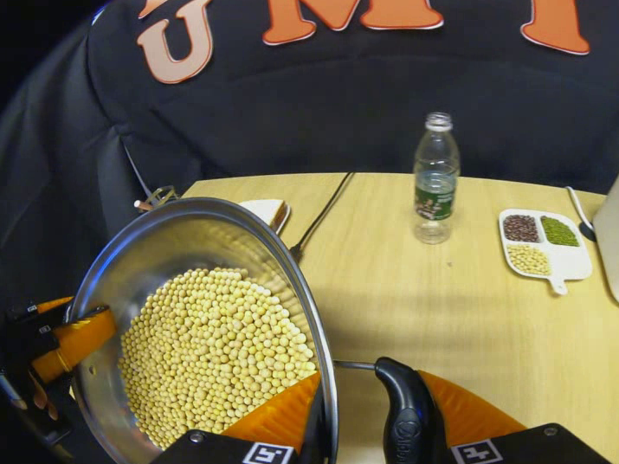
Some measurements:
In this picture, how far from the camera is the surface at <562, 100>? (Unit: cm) 32.4 centimeters
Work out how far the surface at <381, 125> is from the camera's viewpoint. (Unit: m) 0.571 meters
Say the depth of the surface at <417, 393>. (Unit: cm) 9.0 centimeters
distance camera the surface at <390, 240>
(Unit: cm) 44.5 centimeters
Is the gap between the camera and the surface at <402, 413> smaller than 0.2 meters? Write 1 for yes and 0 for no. 1
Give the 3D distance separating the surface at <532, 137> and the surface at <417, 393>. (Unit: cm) 63.1 centimeters
